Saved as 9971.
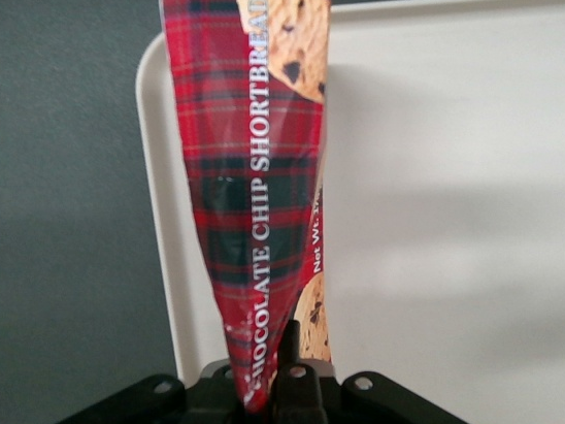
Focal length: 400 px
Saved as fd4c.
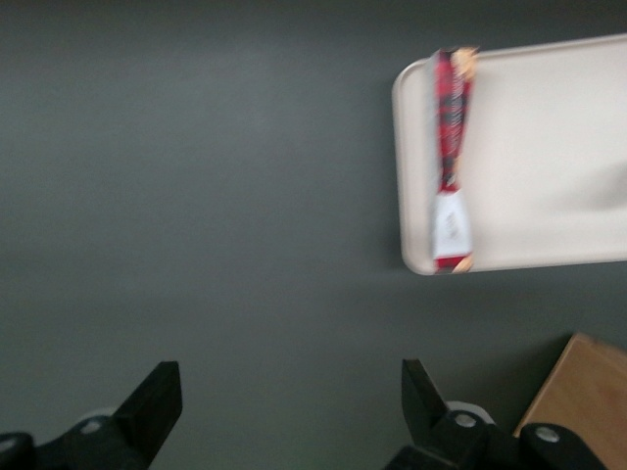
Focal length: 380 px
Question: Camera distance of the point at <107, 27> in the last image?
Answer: 482 mm

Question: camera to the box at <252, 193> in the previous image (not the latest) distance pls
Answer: 102 mm

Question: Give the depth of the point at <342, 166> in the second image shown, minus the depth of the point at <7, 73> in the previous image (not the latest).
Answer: 294 mm

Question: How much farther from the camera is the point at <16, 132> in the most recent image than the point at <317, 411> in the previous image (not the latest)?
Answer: 429 mm

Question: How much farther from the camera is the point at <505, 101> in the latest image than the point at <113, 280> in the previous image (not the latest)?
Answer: 247 mm

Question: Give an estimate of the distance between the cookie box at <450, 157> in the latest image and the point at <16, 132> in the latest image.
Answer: 575 mm

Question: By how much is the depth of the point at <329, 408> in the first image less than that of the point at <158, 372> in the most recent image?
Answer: 30 mm

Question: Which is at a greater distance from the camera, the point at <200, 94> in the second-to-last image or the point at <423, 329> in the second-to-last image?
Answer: The point at <423, 329> in the second-to-last image

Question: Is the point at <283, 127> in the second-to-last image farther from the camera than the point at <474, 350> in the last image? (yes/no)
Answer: No

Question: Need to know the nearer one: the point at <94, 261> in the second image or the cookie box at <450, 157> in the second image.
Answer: The cookie box at <450, 157> in the second image

